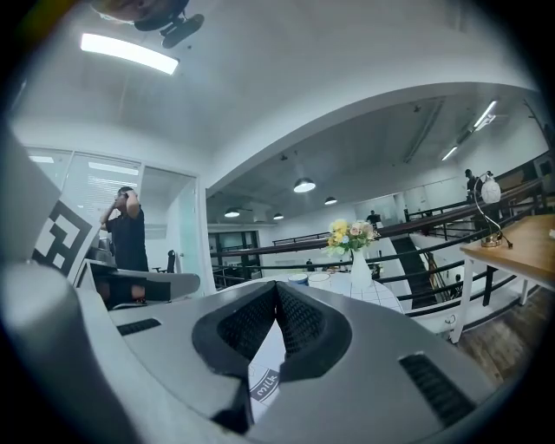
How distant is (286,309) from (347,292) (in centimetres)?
59.6

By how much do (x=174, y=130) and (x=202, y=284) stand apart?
105.77 inches

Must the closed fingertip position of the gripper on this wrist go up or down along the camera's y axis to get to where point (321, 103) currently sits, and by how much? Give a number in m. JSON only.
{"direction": "up", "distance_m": 1.249}

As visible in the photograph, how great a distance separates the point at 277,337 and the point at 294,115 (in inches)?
69.90

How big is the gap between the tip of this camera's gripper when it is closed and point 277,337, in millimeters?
391

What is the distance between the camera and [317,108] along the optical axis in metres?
1.059

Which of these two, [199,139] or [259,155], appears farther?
[199,139]

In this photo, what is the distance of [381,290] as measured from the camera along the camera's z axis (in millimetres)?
440

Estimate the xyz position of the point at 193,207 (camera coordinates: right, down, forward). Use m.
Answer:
(-1.397, -0.209, 1.951)

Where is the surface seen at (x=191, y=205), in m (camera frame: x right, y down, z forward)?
(-1.484, -0.245, 1.994)

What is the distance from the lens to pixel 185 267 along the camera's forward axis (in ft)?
6.977

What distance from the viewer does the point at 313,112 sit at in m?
1.088

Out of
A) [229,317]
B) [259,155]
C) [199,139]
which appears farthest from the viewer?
[199,139]

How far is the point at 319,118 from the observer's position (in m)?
1.059

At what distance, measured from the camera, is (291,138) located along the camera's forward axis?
1.318 m

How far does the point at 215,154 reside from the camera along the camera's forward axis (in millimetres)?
2100

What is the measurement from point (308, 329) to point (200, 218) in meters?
2.249

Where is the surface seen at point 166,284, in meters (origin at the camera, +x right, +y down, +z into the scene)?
(-0.111, 0.064, 0.098)

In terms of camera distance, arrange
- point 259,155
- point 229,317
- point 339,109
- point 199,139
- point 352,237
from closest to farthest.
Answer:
point 229,317, point 352,237, point 339,109, point 259,155, point 199,139

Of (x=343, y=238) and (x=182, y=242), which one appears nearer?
(x=343, y=238)

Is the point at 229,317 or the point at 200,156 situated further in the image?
the point at 200,156

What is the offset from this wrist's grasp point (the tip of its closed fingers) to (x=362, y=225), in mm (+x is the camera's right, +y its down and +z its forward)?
(375, -28, 400)

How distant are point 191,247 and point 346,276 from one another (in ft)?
7.444

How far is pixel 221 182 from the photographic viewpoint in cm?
202.0

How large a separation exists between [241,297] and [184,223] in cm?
268.4

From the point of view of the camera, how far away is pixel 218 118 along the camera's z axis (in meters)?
1.759

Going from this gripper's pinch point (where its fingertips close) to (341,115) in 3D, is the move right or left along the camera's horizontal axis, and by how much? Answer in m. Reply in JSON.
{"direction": "right", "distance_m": 0.636}
